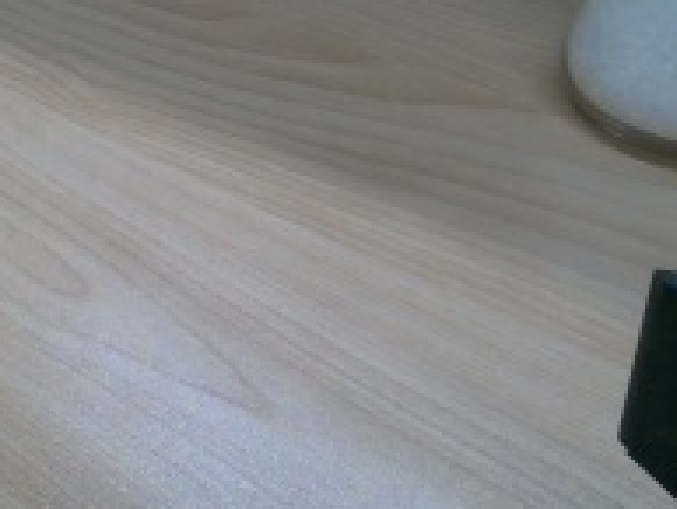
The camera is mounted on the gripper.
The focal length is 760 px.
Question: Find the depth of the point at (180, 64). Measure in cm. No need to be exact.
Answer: It's 32 cm away.

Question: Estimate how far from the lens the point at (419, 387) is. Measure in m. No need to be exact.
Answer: Roughly 0.20 m.

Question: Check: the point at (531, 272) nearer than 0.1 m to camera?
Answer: No

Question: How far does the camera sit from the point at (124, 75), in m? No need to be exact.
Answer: Close to 0.31 m.

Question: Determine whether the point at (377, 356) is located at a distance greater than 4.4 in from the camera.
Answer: Yes

